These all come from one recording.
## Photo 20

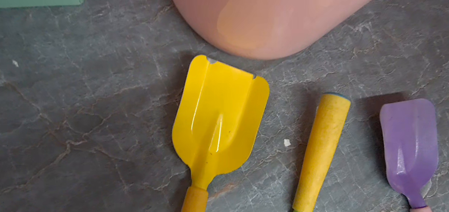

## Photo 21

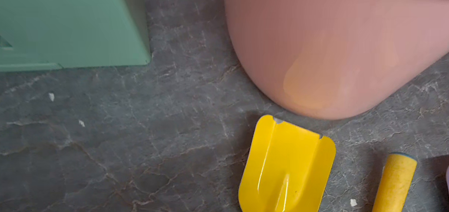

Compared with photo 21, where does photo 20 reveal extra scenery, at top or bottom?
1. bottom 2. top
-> 1
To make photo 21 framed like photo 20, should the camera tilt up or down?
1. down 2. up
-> 1
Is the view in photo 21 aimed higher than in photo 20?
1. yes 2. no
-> 1
